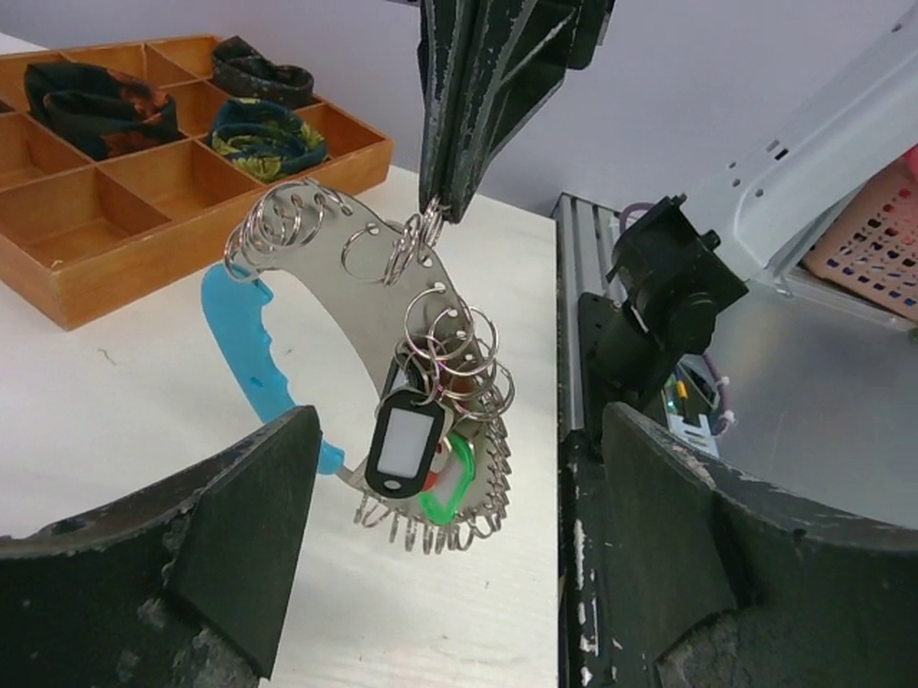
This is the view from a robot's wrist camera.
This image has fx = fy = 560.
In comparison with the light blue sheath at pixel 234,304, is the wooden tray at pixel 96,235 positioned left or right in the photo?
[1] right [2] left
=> [2] left
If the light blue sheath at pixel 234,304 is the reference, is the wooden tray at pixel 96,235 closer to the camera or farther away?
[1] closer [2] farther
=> [2] farther
